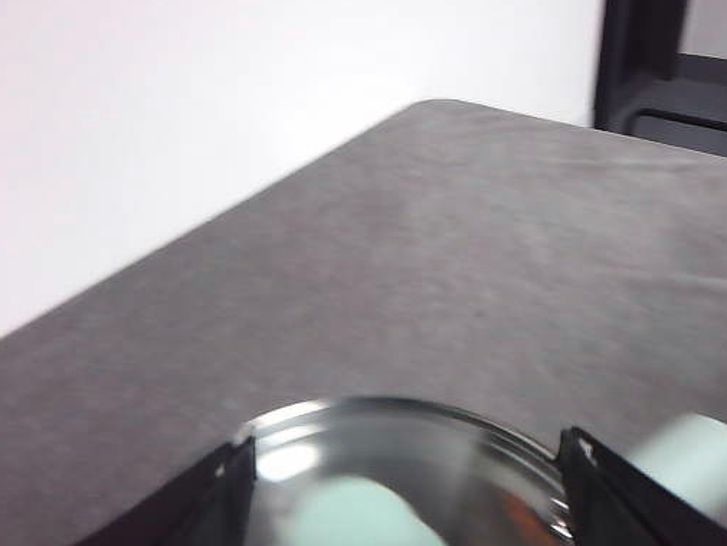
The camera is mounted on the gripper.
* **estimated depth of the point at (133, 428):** 0.42 m
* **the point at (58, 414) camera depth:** 0.44 m
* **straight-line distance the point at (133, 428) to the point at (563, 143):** 0.53 m
